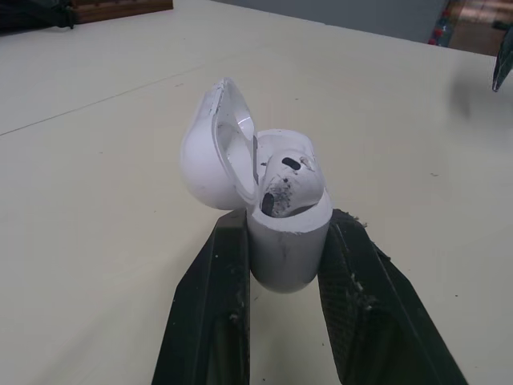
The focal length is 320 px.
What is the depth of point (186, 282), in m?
0.064
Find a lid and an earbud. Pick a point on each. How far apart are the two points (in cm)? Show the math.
Lid: at (243, 144), depth ≈ 8.0 cm
Earbud: at (292, 182), depth ≈ 7.0 cm
Offset in the image plane ≈ 1.5 cm
Depth offset = 8.0 - 7.0 = 1.0 cm
Distance = √(offset in the image plane² + depth offset²) = √(1.5² + 1.0²) = 1.8 cm
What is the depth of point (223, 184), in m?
0.069
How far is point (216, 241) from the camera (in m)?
0.069
